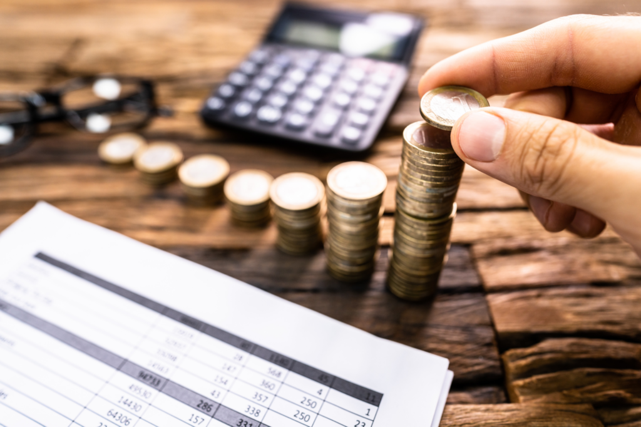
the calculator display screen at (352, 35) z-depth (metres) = 0.347
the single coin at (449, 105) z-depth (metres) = 0.215
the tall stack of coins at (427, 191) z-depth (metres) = 0.215
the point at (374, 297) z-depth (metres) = 0.250
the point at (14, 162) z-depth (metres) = 0.306
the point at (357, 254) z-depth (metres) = 0.244
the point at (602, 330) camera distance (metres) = 0.238
